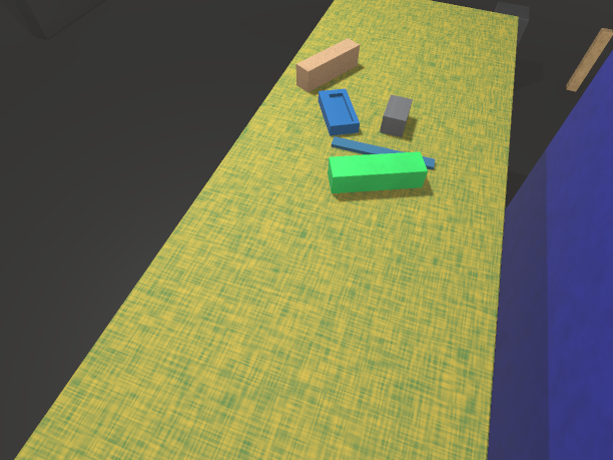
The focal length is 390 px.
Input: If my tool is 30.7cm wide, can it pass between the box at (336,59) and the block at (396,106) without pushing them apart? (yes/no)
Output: no
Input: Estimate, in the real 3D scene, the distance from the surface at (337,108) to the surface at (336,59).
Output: 13.7cm
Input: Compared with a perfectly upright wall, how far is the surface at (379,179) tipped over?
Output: 1 deg
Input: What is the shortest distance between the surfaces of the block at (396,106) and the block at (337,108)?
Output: 4.4cm
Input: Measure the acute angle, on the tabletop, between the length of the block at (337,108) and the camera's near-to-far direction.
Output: 12 deg
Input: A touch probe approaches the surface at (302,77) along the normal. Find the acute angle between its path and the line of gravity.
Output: 90 deg
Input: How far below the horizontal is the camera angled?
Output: 54 deg
